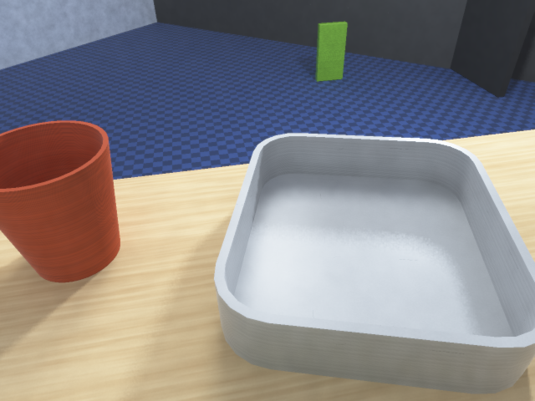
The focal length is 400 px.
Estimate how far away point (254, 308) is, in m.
0.24
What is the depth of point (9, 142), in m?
0.26
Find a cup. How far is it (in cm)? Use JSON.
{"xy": [63, 207], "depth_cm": 22.1}
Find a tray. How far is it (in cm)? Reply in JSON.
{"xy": [376, 266], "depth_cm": 26.2}
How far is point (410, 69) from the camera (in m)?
2.52
